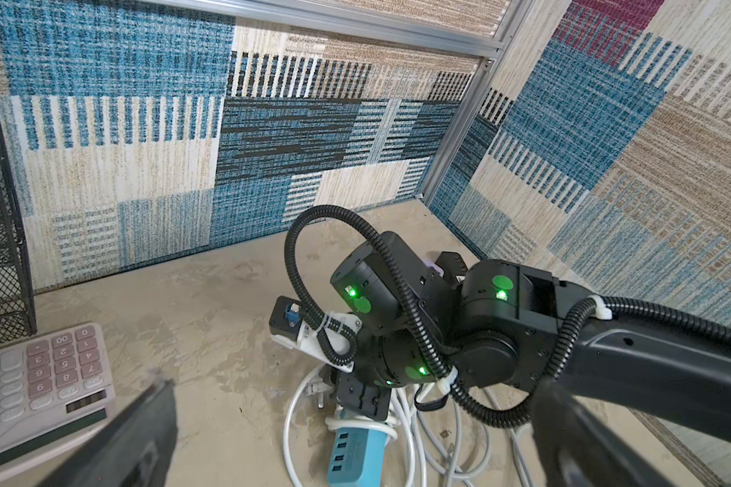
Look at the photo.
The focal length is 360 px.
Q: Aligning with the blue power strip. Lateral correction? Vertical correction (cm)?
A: 0.1 to the right; 29.5 down
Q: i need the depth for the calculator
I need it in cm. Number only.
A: 36.7
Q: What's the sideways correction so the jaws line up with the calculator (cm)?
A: 32.5 to the left
